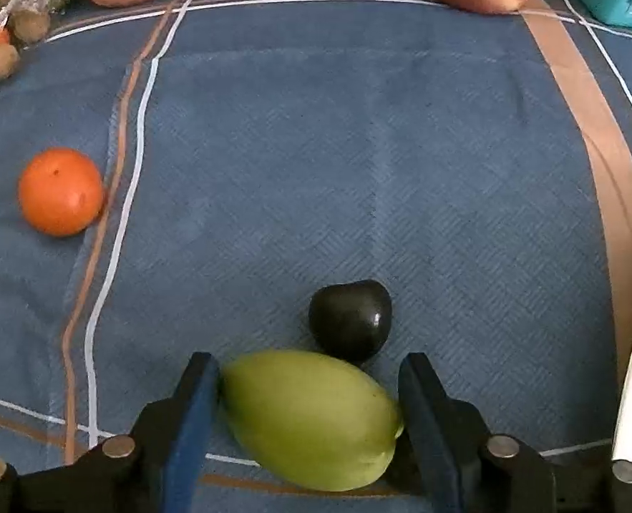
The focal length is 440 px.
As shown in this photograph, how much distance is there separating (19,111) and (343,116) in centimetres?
18.1

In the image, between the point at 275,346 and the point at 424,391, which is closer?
the point at 424,391

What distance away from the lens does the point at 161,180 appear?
172mm

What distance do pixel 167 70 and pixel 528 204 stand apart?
17.5 cm

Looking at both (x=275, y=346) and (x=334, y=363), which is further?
(x=275, y=346)

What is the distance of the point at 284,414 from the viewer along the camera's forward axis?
0.347 ft

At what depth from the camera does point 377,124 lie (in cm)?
17.3

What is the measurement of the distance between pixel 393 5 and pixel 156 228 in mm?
169

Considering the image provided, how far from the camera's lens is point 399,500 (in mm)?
123

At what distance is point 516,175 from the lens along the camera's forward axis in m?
0.160

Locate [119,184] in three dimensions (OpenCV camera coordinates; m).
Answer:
(-0.084, -0.031, 0.173)

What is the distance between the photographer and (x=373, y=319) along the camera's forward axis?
5.16 inches

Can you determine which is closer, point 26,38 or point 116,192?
point 116,192

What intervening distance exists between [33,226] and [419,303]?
6.06 inches

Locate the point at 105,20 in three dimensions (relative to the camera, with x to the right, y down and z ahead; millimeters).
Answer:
(-131, -147, 222)

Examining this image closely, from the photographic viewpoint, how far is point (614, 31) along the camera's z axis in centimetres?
20.3

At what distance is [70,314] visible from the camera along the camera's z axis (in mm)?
151

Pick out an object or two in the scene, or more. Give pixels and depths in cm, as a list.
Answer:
- green mango [313,418]: 10.4 cm
- dark plum [349,318]: 13.0 cm
